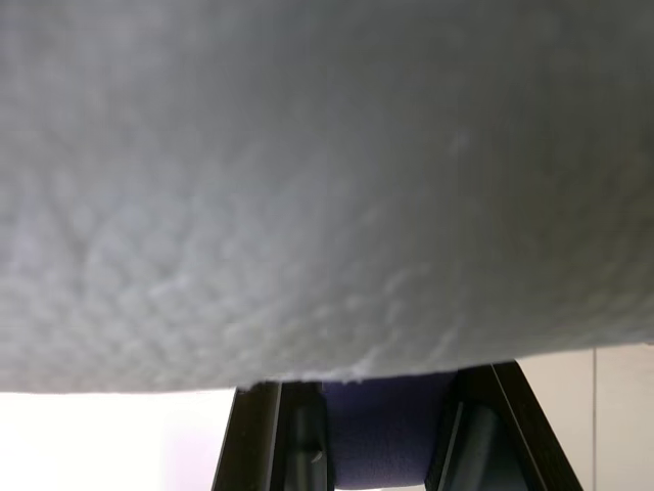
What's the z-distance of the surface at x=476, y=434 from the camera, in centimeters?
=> 6.7 centimeters
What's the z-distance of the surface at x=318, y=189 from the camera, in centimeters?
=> 4.1 centimeters
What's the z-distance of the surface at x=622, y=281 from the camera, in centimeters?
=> 4.8 centimeters
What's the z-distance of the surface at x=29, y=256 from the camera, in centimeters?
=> 4.2 centimeters
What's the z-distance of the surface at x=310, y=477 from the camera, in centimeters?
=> 6.8 centimeters
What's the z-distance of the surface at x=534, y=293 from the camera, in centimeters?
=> 4.8 centimeters
